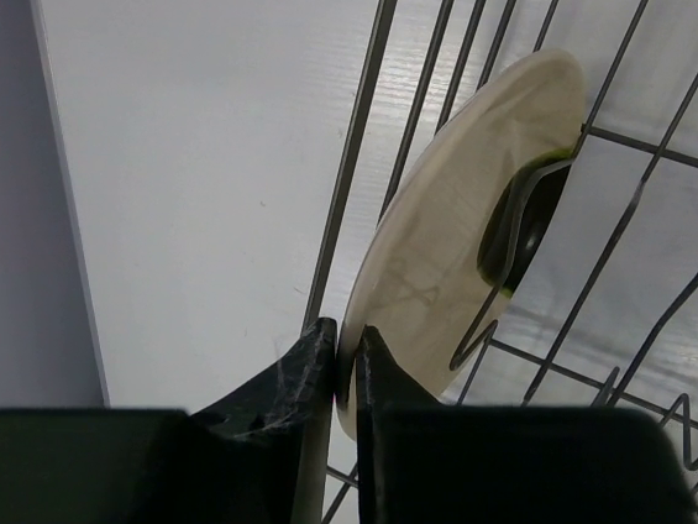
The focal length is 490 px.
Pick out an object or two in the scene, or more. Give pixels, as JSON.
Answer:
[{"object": "cream plate", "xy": [450, 262]}]

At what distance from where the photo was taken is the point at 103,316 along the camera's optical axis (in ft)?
1.24

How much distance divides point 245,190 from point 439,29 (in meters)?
0.14

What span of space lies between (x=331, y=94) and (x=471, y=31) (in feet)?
0.24

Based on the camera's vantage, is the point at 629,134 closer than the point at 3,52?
Yes

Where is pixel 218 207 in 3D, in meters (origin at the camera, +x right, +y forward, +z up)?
(-0.080, 0.302, 0.034)

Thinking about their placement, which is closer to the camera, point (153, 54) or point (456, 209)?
point (456, 209)

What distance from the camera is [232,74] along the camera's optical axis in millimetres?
269

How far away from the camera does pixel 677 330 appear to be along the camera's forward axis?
0.742 feet

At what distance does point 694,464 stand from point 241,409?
0.888 ft

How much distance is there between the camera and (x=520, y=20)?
0.21 metres

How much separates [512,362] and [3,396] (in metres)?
0.37

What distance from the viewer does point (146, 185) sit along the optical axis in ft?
1.04

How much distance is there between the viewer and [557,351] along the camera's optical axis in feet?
0.82

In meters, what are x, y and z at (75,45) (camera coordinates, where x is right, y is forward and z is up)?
(-0.165, 0.302, 0.131)

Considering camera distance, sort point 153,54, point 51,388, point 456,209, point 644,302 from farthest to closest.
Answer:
point 51,388 > point 153,54 > point 644,302 > point 456,209

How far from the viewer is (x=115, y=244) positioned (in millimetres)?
345

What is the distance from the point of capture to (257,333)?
1.062ft
